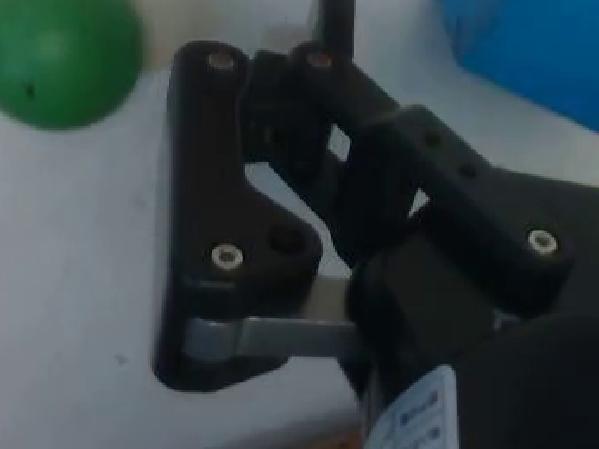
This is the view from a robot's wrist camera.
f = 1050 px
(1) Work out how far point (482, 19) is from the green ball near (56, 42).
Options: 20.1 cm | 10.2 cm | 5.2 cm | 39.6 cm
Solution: 10.2 cm
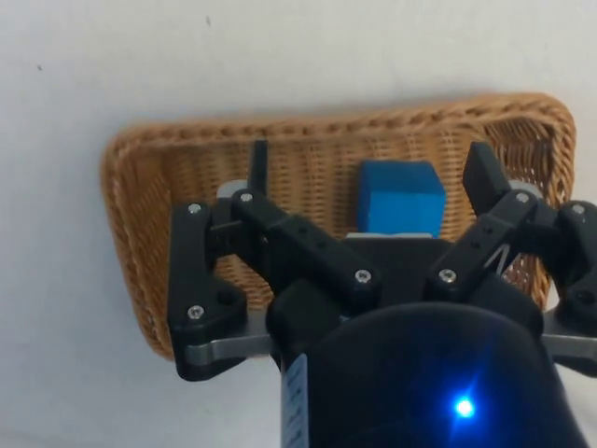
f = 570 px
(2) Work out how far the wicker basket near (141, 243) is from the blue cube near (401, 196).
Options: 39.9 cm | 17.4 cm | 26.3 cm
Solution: 17.4 cm
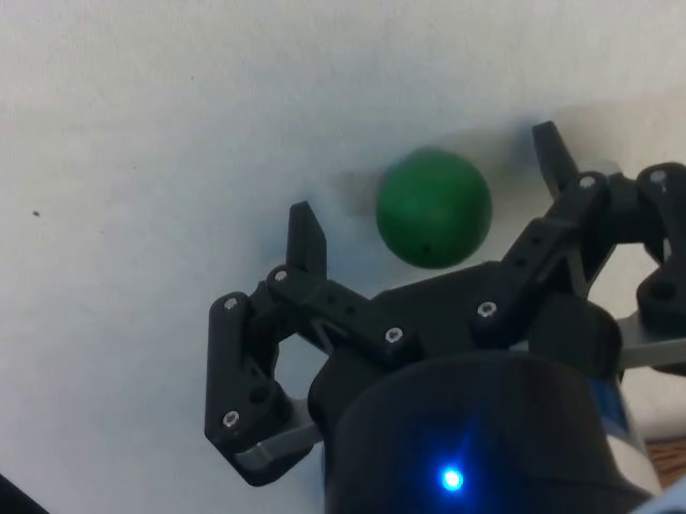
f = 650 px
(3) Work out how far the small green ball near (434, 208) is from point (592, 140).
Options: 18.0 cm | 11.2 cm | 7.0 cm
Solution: 7.0 cm
